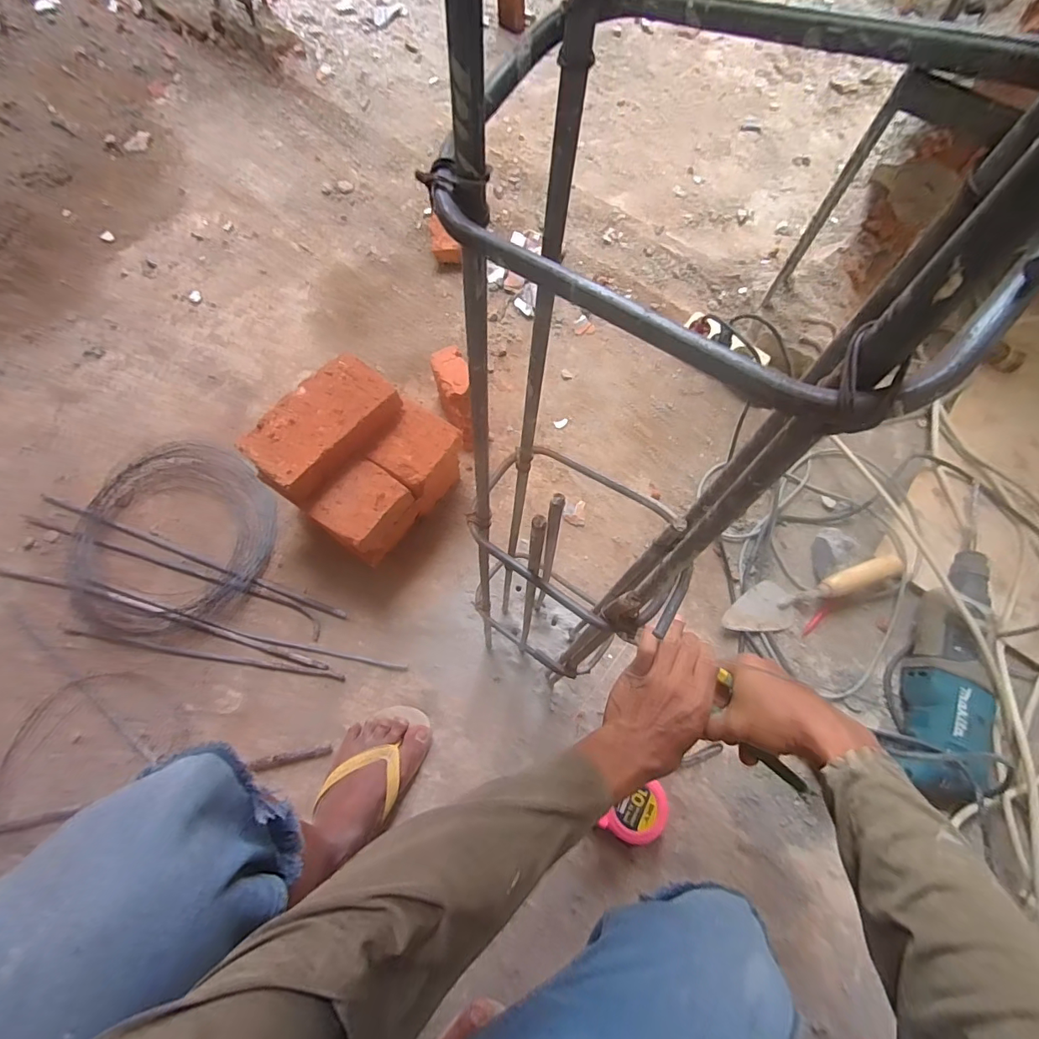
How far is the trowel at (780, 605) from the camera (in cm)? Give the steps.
Opposite edges: (723, 614), (901, 576)
True size ≈ 27.1 cm
Apparent size = sqrt((901 - 723)^2 + (614 - 576)^2) = 182 px
Focal length ≈ 480 px
Depth = focal length * true size / apparent size = 480 * 27.1 / 182 = 71.5 cm
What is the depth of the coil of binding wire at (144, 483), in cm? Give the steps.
Opposite edges: (69, 547), (275, 547)
True size ≈ 32.5 cm
Apparent size = 275 - 69 = 206 px
Depth = focal length * true size / apparent size = 480 * 32.5 / 206 = 75.7 cm
